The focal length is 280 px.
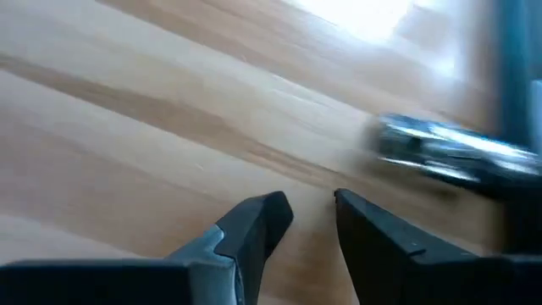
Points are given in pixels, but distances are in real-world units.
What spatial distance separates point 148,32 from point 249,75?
47mm

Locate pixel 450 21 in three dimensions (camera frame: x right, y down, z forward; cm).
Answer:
(10.3, -7.9, 16.2)

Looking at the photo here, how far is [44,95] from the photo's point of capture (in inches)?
3.96

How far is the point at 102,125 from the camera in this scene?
0.102 meters

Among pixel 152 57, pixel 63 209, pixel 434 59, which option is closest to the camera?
pixel 63 209

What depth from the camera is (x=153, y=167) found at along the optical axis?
10.1 centimetres

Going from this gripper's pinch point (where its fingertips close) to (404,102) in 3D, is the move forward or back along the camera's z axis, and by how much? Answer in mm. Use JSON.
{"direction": "forward", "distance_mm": 27}

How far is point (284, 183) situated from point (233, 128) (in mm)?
31

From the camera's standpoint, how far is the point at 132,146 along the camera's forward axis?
0.102 m

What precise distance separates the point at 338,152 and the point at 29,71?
0.125 meters

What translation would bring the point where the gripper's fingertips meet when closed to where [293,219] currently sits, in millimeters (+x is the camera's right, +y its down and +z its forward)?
(-4, 7, -2)

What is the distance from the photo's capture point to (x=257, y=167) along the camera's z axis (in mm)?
110

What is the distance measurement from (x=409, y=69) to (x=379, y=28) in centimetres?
2.8

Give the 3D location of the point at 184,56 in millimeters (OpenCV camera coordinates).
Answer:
(-40, -42, 118)

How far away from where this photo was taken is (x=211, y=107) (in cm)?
11.3

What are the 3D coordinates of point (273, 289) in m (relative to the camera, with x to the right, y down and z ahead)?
(-0.001, 0.049, 0.098)

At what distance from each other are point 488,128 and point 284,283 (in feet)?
0.429

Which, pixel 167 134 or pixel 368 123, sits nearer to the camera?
pixel 167 134

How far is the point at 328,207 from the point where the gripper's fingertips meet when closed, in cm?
1.1

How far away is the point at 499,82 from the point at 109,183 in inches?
7.81

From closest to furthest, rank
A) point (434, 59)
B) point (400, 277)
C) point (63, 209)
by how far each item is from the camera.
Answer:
1. point (400, 277)
2. point (63, 209)
3. point (434, 59)

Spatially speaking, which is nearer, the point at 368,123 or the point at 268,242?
the point at 268,242

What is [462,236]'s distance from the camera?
0.120 meters

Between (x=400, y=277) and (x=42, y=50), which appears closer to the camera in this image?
(x=400, y=277)

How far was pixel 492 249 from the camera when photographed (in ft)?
0.398

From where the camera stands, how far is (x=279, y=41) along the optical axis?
131 millimetres

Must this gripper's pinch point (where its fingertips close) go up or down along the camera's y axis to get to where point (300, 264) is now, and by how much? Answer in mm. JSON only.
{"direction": "down", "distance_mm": 23}
